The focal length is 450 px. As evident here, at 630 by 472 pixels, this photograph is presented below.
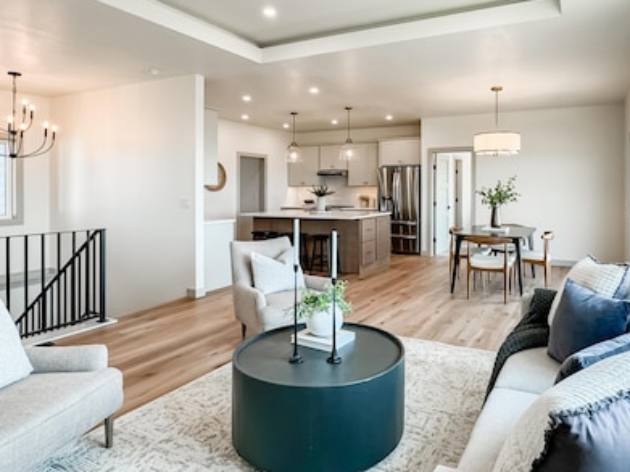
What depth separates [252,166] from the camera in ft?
32.9

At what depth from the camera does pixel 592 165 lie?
6.97 metres

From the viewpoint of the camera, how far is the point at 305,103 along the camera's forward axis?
7.22 metres

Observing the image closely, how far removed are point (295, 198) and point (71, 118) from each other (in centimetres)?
502

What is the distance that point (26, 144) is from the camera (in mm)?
6924

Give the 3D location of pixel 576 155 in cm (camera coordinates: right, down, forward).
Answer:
(443, -137, 709)

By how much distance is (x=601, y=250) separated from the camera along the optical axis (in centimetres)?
714

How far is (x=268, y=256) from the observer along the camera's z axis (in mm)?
4233

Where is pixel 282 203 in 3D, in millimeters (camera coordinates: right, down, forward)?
(-678, -793, 10532)

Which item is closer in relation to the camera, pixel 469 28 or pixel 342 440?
pixel 342 440

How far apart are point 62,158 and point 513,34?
6311 mm

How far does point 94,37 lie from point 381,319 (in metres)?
3.76

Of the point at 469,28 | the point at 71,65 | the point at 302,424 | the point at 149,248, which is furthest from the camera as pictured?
the point at 149,248

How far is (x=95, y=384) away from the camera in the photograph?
2.28 metres

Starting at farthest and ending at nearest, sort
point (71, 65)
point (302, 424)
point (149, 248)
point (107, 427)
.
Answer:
point (149, 248), point (71, 65), point (107, 427), point (302, 424)

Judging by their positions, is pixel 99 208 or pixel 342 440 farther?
pixel 99 208

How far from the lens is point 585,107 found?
692 cm

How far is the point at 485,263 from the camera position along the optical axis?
5175 mm

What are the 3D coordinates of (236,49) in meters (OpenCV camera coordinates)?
(-0.78, -1.92, 4.55)

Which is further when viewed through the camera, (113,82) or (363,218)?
(363,218)

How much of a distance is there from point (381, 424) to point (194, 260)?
12.9 feet

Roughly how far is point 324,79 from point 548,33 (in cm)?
272

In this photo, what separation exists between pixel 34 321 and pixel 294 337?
5436mm
